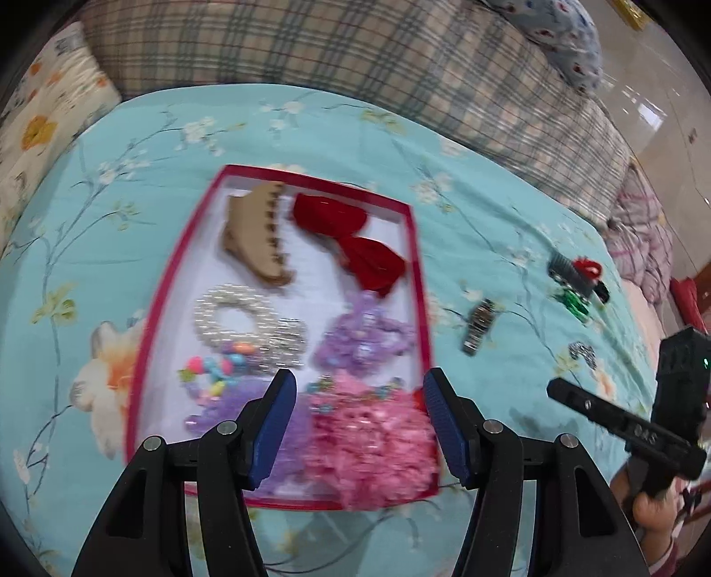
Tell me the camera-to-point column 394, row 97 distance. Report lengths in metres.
That's 0.373m.
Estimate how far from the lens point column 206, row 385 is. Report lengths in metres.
0.171m.
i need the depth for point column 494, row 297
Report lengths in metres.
Depth: 0.309m.
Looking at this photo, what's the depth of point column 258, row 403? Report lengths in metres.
Roughly 0.088m from the viewpoint.
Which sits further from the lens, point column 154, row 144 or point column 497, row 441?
My answer is point column 154, row 144.
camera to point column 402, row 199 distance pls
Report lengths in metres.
About 0.341m from the camera.
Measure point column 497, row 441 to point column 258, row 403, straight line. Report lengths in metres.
approx 0.079m
